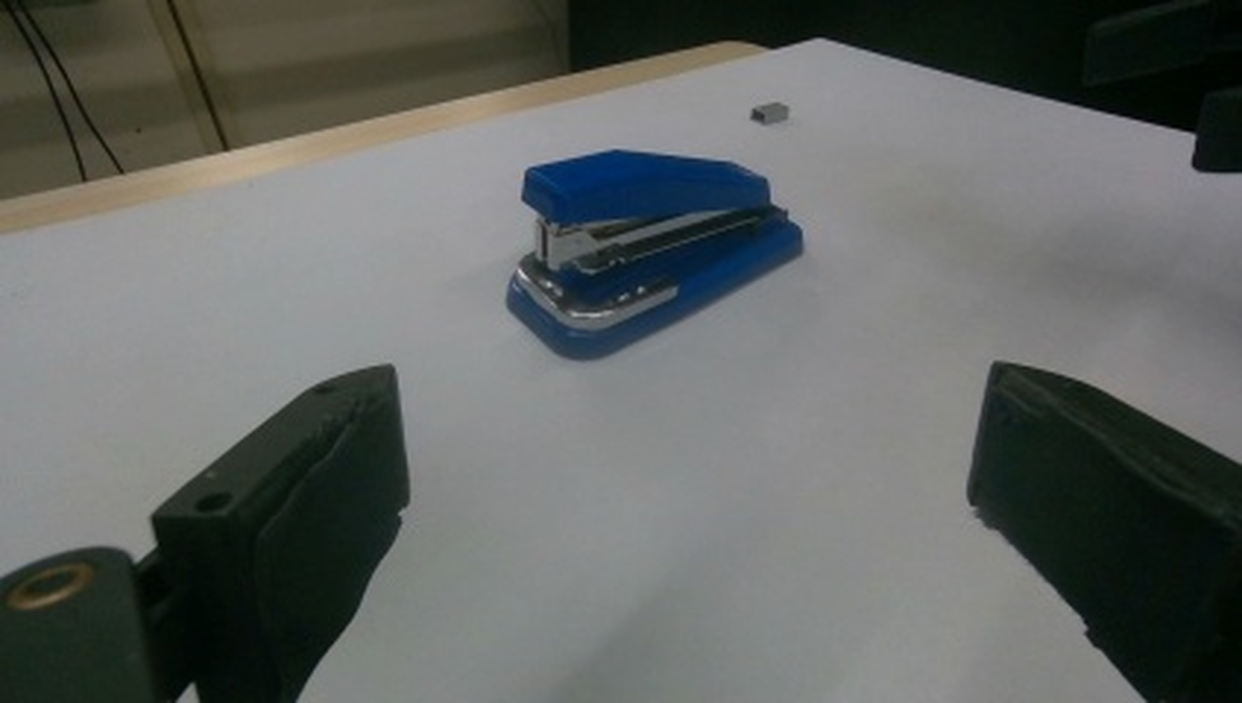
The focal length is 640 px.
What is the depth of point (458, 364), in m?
0.23
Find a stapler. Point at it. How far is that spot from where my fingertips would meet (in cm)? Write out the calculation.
Where the fingertips would meet: pixel (679, 388), depth ~ 11.2 cm
Stapler: pixel (660, 227), depth ~ 24.7 cm
Ahead = object depth - fingertip depth = 24.7 - 11.2 = 13.5 cm
Right of the fingertips ~ 0.6 cm
Down from the fingertips ~ -5.5 cm
Distance = sqrt(ahead**2 + right**2 + down**2) = sqrt(13.5**2 + 0.6**2 + (-5.5)**2) = 14.6 cm
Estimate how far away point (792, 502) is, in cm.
18.6
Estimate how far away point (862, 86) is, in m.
0.49
